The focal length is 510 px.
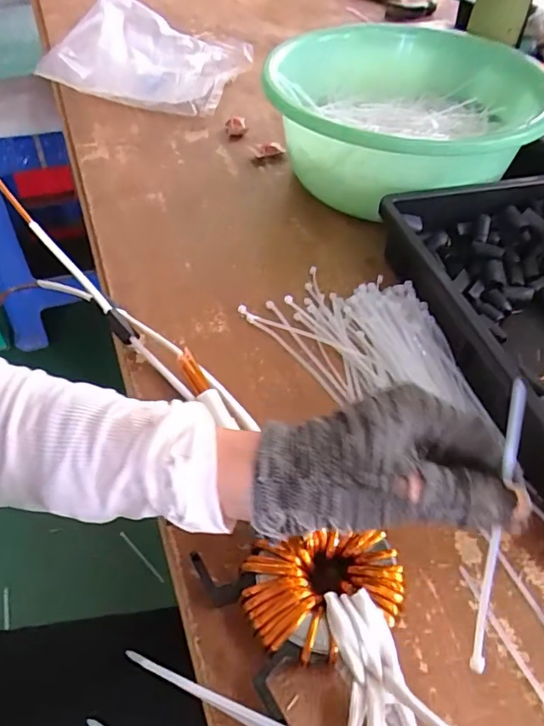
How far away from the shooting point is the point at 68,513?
269 millimetres

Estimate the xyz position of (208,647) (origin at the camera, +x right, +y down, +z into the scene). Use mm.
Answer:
(-36, 162, 286)

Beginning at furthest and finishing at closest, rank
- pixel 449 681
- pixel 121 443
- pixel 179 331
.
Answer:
1. pixel 179 331
2. pixel 449 681
3. pixel 121 443

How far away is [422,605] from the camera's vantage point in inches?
12.11

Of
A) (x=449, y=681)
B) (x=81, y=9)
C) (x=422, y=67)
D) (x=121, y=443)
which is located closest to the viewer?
(x=121, y=443)

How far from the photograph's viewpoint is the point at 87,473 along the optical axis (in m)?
0.253

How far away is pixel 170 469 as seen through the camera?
23.5cm

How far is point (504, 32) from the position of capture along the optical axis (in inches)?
29.73

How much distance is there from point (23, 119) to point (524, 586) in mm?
1240

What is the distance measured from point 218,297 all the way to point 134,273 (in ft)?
0.287

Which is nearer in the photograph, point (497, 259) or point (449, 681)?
point (449, 681)

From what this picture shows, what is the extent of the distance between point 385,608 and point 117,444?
16.4 centimetres

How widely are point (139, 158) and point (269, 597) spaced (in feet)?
1.832

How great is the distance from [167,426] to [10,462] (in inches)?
3.49

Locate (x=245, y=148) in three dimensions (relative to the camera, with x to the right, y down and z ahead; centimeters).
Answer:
(-3.5, -27.9, 67.9)

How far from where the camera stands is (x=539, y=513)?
346 mm

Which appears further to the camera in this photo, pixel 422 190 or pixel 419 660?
pixel 422 190

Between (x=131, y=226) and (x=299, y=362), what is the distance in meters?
0.258

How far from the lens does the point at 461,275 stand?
0.485m

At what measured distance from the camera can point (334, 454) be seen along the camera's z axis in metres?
0.219

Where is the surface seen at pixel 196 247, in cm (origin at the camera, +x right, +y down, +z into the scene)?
(-8.0, -12.3, 55.3)

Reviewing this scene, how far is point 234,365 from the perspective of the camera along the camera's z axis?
43.7cm

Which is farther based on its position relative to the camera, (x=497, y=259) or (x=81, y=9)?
(x=81, y=9)
